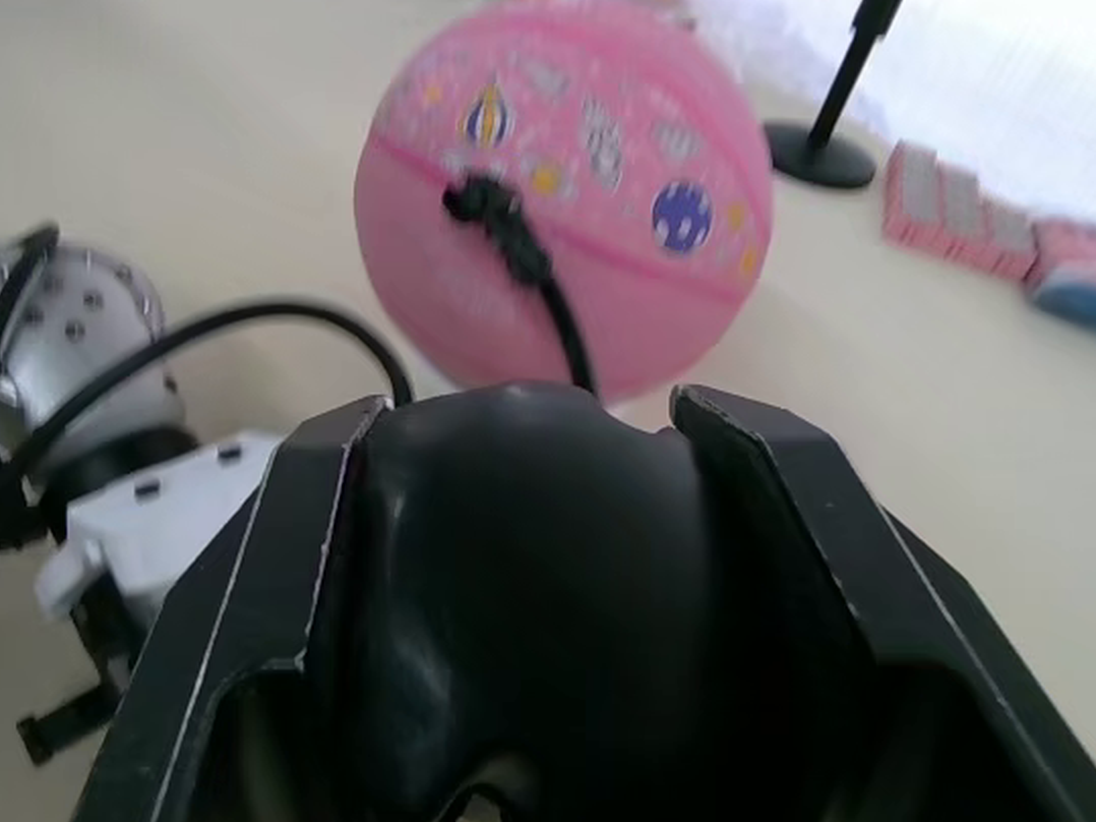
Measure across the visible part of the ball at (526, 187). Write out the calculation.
Actual size ≈ 15.7 cm
Endpoints: (359, 169), (771, 214)
Apparent size = √((771 - 359)² + (214 - 169)²) = 414 px
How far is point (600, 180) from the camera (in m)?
0.264
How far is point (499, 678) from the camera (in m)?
0.062
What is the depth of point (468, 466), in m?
0.072
